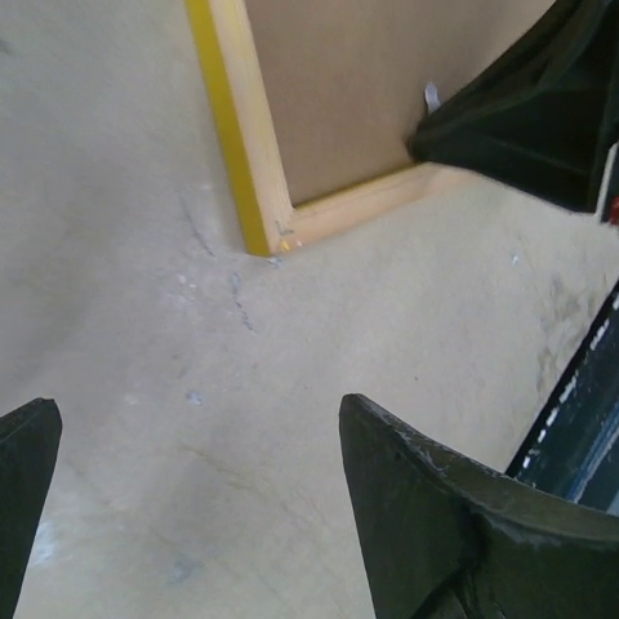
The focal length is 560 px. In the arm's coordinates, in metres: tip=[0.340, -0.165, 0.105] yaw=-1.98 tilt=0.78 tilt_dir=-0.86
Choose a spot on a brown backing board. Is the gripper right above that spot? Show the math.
Brown backing board: pixel (351, 52)
Spot straight below the gripper: (121, 346)
Error right in the picture ≈ 0.102 m
Error up in the picture ≈ 0.126 m
Picture right, in the arm's axes = (cos(yaw), sin(yaw)) = (cos(-1.98), sin(-1.98)) = (-0.398, -0.917)
Picture up, in the arm's axes = (-sin(yaw), cos(yaw)) = (0.917, -0.398)
Move = error right × picture right + error up × picture up = 0.102 × (-0.398, -0.917) + 0.126 × (0.917, -0.398) = (0.075, -0.144) m
New position = tip + move = (0.340, -0.165) + (0.075, -0.144) = (0.415, -0.309) m
Length of the move = √(0.075² + (-0.144)²) = 0.162 m
Lined up (within 0.02 m)? 0.162 ≥ 0.02, so no
